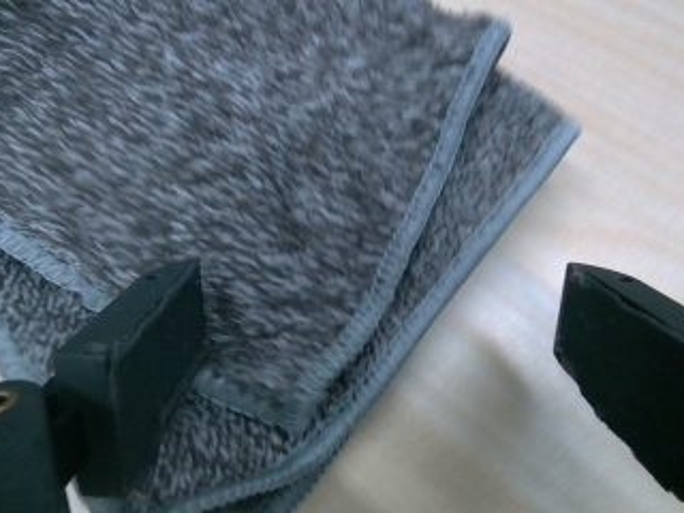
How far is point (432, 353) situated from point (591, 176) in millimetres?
74

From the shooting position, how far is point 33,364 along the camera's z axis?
3.29 inches

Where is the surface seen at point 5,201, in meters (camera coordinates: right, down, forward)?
(-0.068, -0.011, 0.093)

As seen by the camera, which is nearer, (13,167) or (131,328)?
(131,328)

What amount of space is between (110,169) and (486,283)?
0.093 metres

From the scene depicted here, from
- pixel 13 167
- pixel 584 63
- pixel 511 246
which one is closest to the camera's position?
pixel 13 167

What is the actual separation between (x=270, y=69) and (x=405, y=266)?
0.179 feet

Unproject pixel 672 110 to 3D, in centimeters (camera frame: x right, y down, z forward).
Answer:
(10.7, -4.7, 15.0)

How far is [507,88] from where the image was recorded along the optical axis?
10.3 cm

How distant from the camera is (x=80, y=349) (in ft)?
0.194

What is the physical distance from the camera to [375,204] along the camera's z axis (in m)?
0.096

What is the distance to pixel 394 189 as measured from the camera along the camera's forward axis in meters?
0.097

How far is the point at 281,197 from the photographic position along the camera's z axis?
0.097 meters

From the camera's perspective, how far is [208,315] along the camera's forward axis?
0.090 meters

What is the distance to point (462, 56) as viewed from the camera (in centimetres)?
10.1

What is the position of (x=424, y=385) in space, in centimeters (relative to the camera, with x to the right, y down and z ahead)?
(1.9, 3.0, 10.9)

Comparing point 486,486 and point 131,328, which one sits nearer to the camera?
point 131,328

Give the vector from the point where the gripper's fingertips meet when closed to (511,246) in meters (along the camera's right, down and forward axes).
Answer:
(0.038, -0.009, 0.013)

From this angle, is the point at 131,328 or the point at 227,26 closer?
the point at 131,328

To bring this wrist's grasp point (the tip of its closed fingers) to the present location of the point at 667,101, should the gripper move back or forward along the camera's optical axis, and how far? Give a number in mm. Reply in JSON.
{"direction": "forward", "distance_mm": 39}

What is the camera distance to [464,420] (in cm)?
10.7

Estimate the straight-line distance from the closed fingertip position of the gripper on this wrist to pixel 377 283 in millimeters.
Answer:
21

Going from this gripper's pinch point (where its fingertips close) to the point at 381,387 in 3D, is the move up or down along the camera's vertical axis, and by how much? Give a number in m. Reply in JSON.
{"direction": "down", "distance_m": 0.019}

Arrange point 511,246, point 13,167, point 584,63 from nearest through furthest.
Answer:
point 13,167, point 511,246, point 584,63

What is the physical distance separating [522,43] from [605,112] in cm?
3.7

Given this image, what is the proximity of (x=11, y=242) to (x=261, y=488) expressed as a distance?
67 mm
